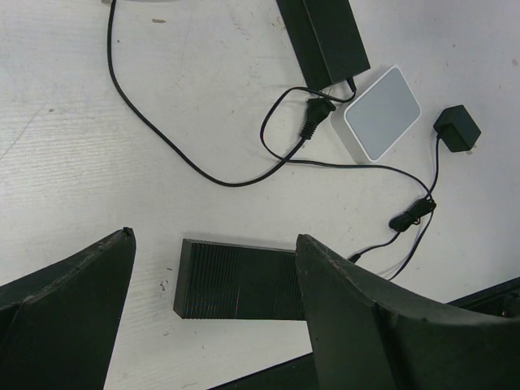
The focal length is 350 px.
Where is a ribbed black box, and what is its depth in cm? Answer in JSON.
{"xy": [238, 284], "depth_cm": 31.7}
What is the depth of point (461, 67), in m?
0.47
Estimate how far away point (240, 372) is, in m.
0.35
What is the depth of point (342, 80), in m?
0.35
